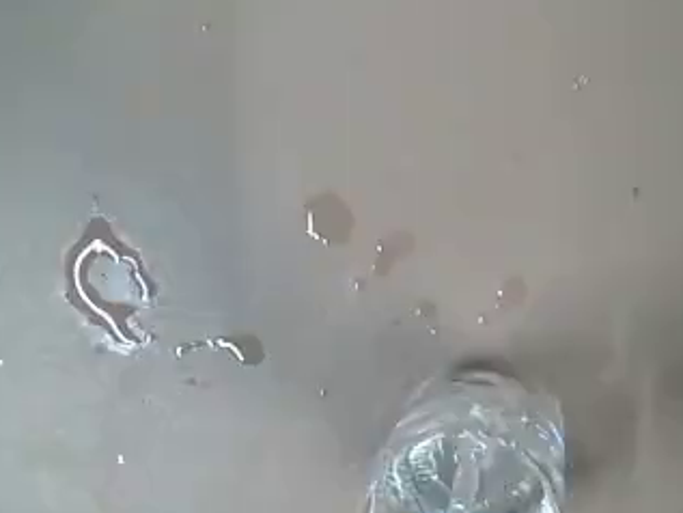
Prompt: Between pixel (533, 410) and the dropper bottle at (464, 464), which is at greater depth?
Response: pixel (533, 410)

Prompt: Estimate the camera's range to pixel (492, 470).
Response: 20.0cm

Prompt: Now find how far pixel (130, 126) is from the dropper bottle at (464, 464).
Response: 15.9cm

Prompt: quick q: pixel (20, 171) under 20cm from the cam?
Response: nope

